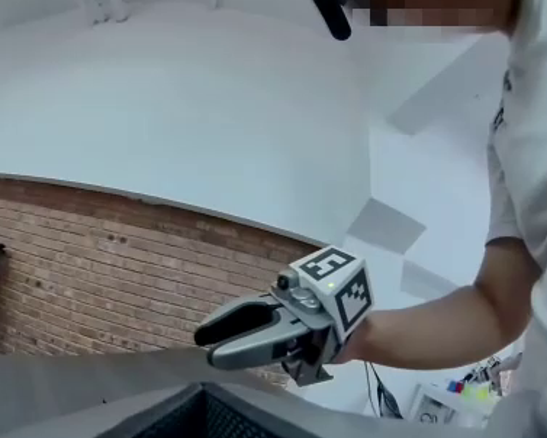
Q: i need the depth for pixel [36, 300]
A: roughly 66.7 centimeters
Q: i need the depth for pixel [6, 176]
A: roughly 69.4 centimeters
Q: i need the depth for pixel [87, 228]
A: roughly 88.1 centimeters
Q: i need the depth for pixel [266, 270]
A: roughly 114.4 centimeters
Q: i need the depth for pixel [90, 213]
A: roughly 90.5 centimeters
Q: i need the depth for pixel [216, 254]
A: roughly 107.7 centimeters
